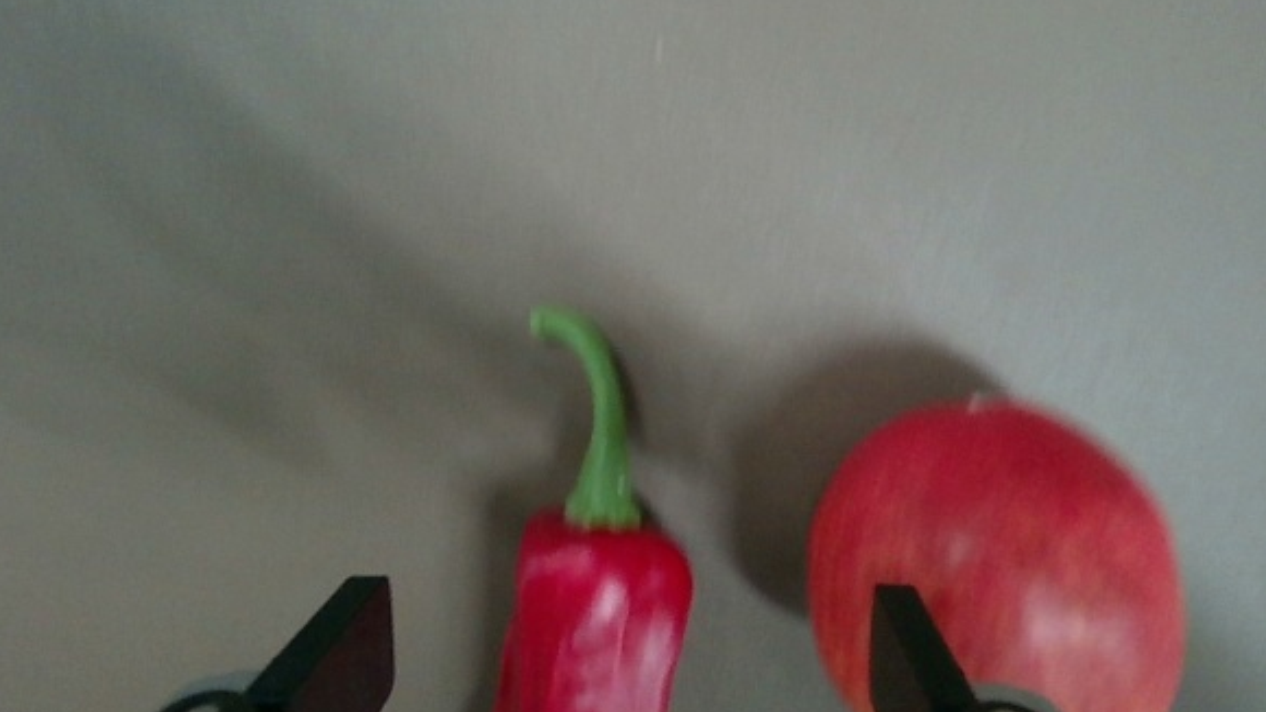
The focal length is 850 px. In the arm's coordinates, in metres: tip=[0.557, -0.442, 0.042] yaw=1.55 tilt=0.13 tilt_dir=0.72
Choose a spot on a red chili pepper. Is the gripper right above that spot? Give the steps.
Red chili pepper: at (603, 584)
Going straight down, the gripper lands at: (629, 581)
Error right in the image ~ -0.006 m
Error up in the image ~ 0.000 m
Image right, in the arm's axes = (cos(yaw), sin(yaw)) = (cos(1.55), sin(1.55)) = (0.021, 1.000)
Image up, in the arm's axes = (-sin(yaw), cos(yaw)) = (-1.000, 0.021)
Move = error right * image right + error up * image up = -0.006 * (0.021, 1.000) + 0.000 * (-1.000, 0.021) = (0.000, -0.006) m
New position = tip + move = (0.557, -0.442) + (0.000, -0.006) = (0.557, -0.448) m
Length of the move = sqrt(0.000**2 + (-0.006)**2) = 0.006 m
Lined up (within 0.02 m)? 0.006 < 0.02, so yes
